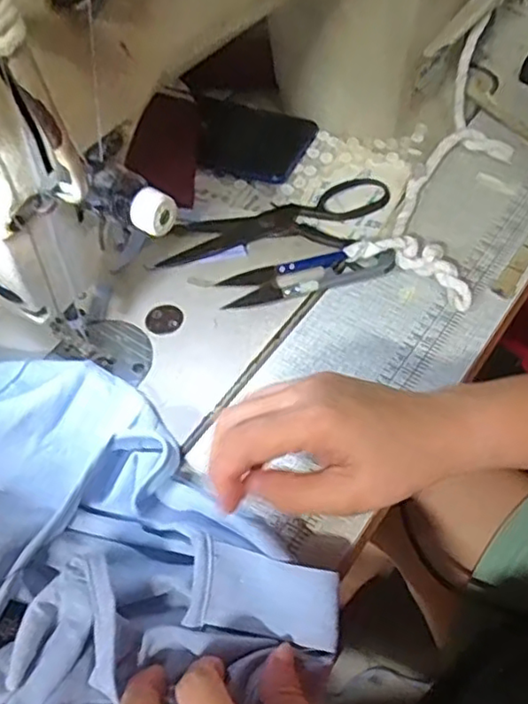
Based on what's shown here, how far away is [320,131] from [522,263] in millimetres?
191

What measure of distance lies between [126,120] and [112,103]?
0.054ft

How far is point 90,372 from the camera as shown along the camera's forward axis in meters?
0.393

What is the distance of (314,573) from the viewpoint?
0.301m

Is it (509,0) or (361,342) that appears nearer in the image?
(361,342)

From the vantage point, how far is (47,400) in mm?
360

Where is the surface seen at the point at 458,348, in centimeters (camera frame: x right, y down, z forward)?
(12.9, 0.1, 40.8)

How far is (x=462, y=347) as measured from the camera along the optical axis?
0.408 m

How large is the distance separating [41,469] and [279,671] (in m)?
0.166

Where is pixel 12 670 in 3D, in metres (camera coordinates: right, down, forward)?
(-0.107, 0.139, 0.270)

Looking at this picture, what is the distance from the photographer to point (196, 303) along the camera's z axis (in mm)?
450

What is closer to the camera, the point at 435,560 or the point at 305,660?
the point at 305,660

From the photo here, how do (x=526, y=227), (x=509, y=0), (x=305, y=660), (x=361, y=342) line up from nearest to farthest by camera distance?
(x=305, y=660) → (x=361, y=342) → (x=526, y=227) → (x=509, y=0)

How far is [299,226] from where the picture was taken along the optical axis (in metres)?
0.477

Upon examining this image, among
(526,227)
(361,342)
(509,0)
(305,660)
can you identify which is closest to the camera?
(305,660)

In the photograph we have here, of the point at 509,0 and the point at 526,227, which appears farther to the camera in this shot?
the point at 509,0

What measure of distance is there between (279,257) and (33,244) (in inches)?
7.53

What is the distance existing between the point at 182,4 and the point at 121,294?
0.197m

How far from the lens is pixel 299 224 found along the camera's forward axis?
0.479m

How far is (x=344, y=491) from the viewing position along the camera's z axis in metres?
0.285

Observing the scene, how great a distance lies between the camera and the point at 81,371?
39.0cm

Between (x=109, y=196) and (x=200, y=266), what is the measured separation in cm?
15.1

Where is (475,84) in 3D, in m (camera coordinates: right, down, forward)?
(0.188, -0.225, 0.577)
